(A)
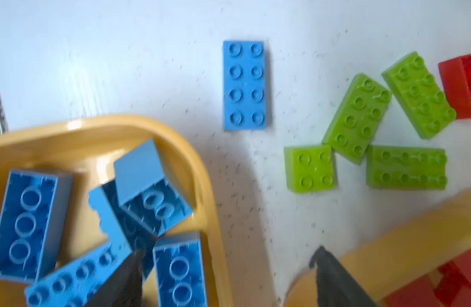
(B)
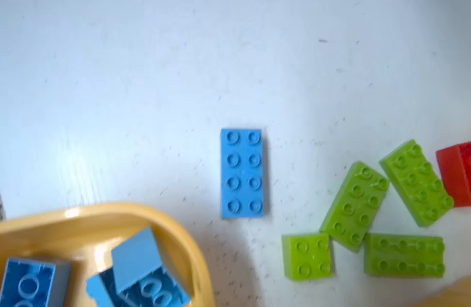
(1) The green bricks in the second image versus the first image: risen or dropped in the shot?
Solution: dropped
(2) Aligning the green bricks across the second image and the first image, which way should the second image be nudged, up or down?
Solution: up
